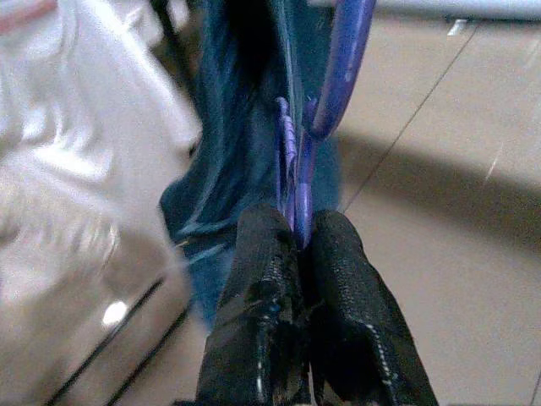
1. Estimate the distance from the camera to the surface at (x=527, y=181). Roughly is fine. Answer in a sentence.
It's about 87 cm away.
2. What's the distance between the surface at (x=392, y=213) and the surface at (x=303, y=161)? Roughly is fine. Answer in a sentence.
It comes to 87 cm.
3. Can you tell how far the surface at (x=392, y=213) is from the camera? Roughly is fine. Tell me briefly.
Maybe 89 cm.
